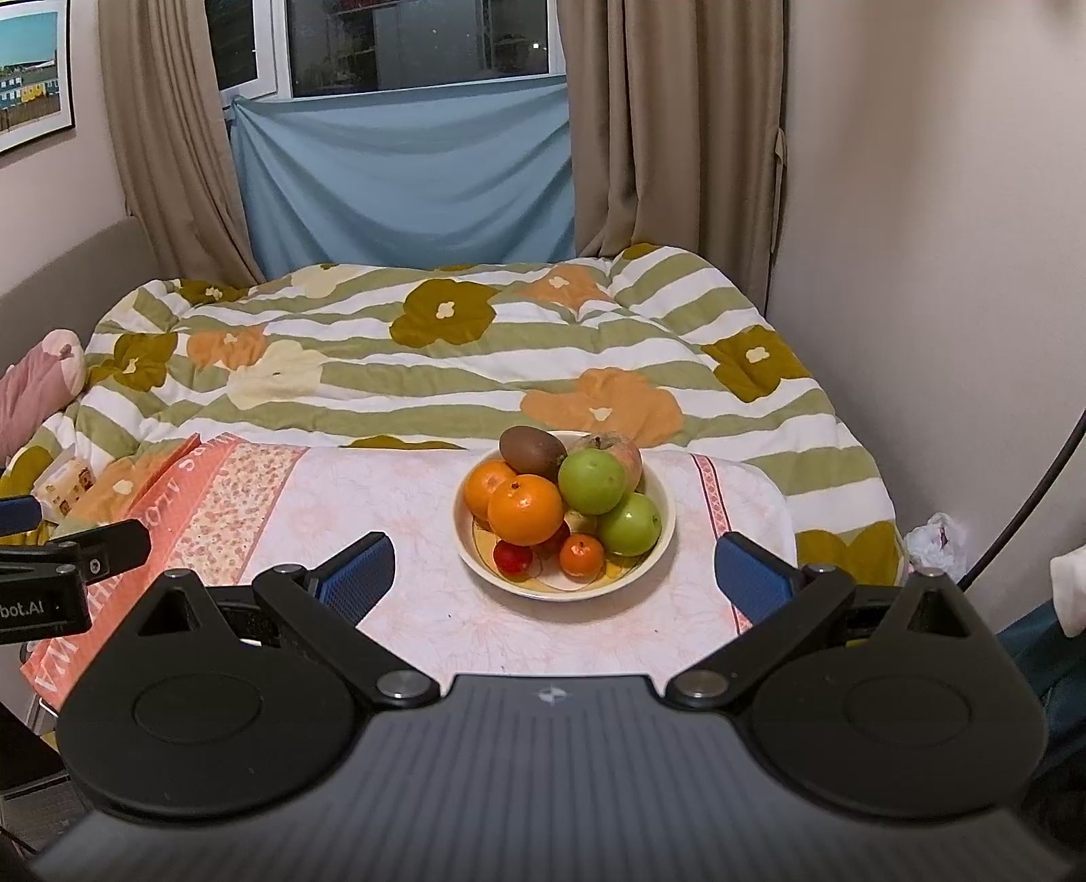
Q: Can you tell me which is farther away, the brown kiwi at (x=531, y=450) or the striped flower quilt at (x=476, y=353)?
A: striped flower quilt
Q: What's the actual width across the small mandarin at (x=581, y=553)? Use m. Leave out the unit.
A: 0.038
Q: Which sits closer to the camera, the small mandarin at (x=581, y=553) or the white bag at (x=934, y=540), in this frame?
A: small mandarin
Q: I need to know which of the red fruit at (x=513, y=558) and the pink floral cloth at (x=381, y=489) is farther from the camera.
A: pink floral cloth
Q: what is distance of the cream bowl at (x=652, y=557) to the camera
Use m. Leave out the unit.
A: 0.385
